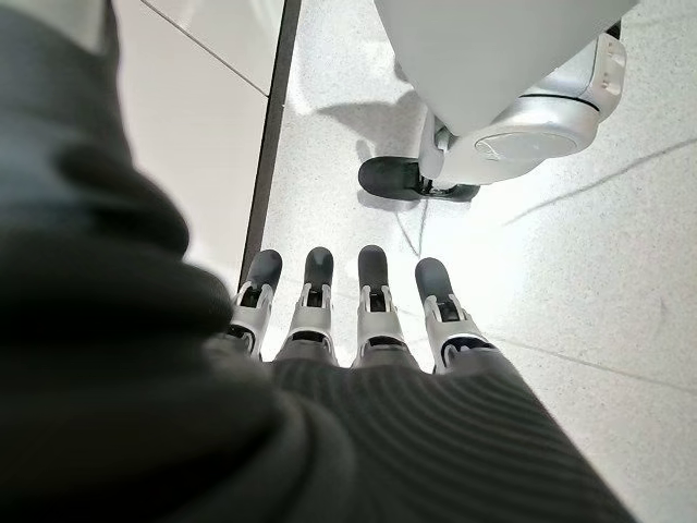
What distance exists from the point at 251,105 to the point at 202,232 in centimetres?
18.5

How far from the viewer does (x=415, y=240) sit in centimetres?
49.5

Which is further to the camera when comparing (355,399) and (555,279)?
(555,279)

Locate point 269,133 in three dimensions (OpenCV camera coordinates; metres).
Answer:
(-0.081, -0.208, 0.514)

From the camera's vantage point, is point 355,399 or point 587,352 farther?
point 587,352

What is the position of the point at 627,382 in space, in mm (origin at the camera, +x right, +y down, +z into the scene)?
(408, 158, 422)

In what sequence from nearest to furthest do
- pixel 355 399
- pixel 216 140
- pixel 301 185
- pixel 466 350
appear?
1. pixel 355 399
2. pixel 466 350
3. pixel 216 140
4. pixel 301 185

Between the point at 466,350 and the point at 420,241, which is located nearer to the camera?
the point at 466,350

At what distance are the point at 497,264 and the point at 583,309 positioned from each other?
0.401 feet

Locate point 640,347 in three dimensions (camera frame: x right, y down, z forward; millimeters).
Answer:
(420, 108, 417)

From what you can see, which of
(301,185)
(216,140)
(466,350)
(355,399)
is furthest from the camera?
(301,185)

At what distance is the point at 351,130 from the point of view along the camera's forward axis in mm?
514

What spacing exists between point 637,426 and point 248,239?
60.2 centimetres

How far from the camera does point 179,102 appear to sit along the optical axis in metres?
0.331

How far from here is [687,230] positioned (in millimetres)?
395

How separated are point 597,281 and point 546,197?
0.424ft

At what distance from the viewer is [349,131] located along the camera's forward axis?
51.5cm

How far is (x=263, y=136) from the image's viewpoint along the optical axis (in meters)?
0.486

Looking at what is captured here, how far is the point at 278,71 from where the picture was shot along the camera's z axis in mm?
503

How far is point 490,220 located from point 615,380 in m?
0.268

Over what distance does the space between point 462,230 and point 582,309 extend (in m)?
0.186

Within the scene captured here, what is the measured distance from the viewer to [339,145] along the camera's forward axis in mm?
521

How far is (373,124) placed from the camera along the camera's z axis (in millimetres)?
505
